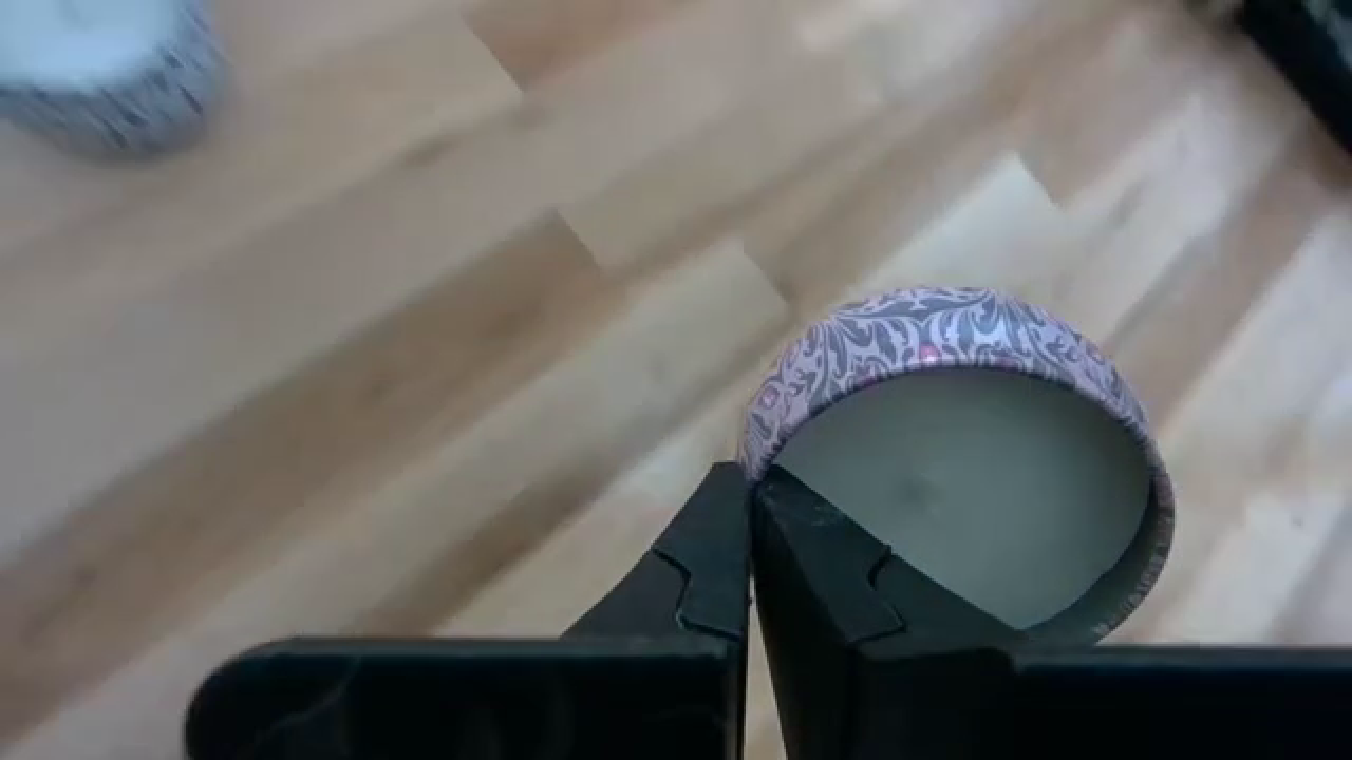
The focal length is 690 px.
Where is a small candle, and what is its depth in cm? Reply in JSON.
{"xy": [983, 467], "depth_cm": 10.9}
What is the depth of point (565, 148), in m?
0.248
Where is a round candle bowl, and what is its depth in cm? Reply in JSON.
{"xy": [945, 410], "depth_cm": 10.5}
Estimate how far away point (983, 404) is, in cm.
10.4
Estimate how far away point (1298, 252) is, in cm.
35.1
